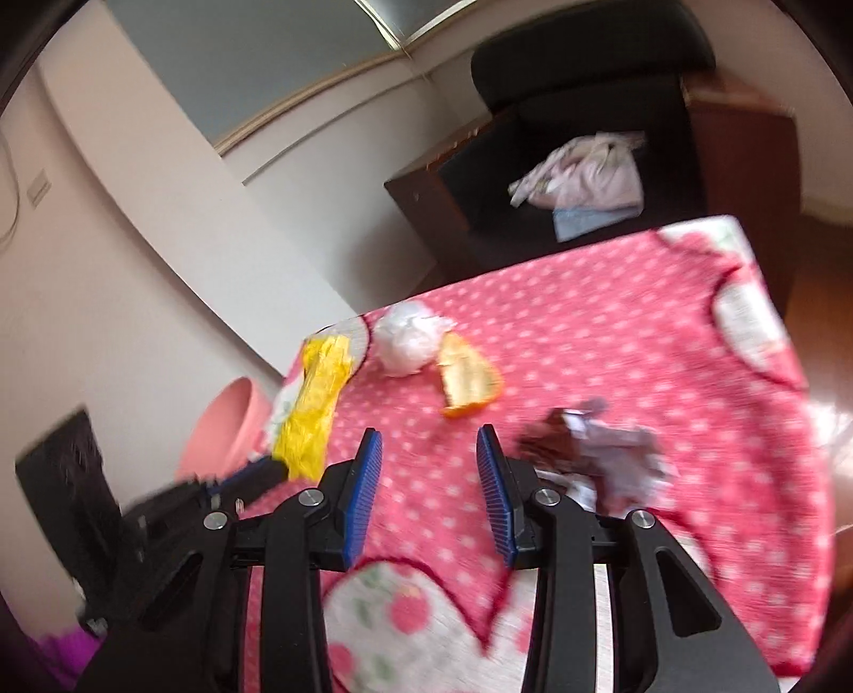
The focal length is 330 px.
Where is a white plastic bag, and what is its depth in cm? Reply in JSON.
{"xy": [410, 333], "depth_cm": 25.0}
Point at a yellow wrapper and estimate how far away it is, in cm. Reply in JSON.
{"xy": [303, 436], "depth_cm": 18.3}
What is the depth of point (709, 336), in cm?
14.8
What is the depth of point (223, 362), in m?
0.830
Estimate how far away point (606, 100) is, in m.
0.607
